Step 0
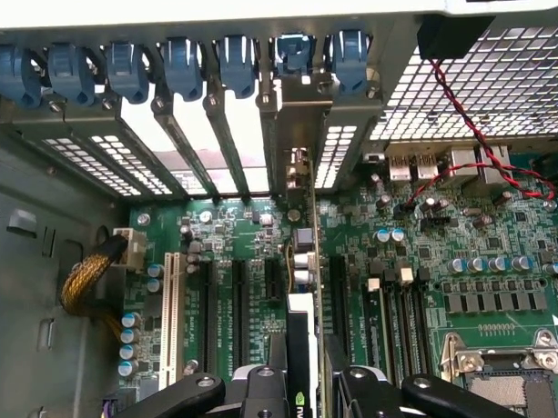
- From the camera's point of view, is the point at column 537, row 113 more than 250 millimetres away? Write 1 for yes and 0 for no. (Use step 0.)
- 0
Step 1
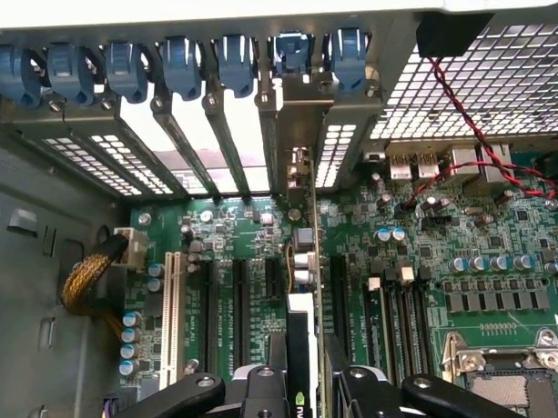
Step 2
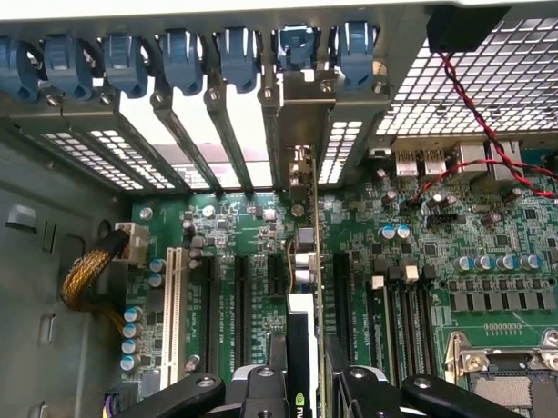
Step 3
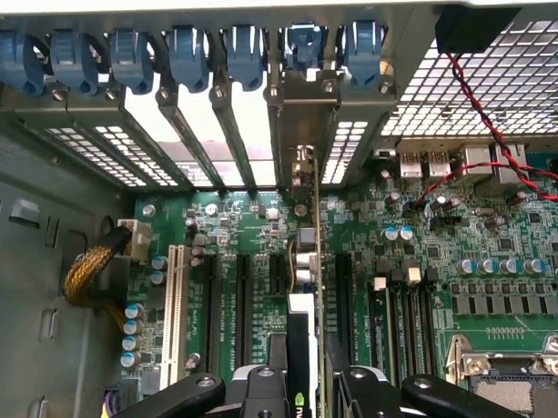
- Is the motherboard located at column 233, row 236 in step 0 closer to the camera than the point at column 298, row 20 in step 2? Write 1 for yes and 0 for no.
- 0
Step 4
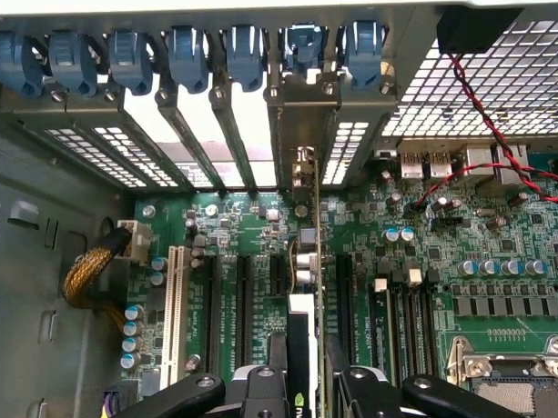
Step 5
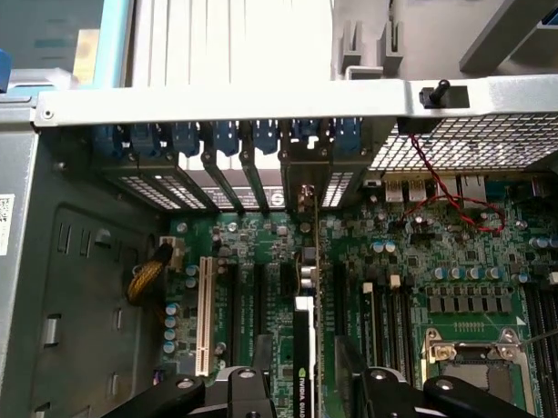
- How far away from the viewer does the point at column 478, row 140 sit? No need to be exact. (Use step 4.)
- roughly 205 millimetres
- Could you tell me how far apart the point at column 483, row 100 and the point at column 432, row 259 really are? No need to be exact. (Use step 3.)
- roughly 101 millimetres
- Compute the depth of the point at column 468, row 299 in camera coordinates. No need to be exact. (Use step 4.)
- roughly 215 millimetres
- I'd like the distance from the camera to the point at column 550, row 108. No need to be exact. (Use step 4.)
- roughly 176 millimetres
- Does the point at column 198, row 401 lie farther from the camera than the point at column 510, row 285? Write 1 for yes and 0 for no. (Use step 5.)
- 0
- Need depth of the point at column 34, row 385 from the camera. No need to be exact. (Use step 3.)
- roughly 153 millimetres
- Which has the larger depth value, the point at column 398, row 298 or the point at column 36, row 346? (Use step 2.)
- the point at column 398, row 298
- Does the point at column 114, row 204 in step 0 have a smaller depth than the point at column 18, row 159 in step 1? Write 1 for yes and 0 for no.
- 0
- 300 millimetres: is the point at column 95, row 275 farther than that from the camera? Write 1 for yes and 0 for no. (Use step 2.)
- 0
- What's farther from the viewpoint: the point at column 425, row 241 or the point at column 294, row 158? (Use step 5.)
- the point at column 425, row 241
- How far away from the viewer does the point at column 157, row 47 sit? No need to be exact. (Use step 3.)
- roughly 124 millimetres
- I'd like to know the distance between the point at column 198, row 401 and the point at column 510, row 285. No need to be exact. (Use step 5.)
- roughly 269 millimetres
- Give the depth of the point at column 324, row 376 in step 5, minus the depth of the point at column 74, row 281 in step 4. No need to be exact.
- 102 millimetres
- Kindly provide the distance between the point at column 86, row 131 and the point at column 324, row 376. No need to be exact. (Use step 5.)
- roughly 225 millimetres
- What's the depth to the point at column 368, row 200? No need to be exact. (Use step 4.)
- roughly 234 millimetres
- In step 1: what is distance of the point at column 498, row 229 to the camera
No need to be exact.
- roughly 233 millimetres
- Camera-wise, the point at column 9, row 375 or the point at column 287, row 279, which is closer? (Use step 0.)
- the point at column 9, row 375
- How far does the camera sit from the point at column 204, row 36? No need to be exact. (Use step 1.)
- roughly 117 millimetres
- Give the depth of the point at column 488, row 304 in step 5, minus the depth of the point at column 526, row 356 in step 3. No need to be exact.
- 54 millimetres
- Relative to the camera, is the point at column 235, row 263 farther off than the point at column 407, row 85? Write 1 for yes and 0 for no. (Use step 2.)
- 1
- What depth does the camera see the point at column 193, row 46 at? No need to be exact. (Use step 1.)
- roughly 121 millimetres
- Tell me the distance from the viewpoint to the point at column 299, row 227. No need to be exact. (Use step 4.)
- roughly 231 millimetres
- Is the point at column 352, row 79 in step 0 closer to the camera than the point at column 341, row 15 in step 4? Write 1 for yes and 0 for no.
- 0
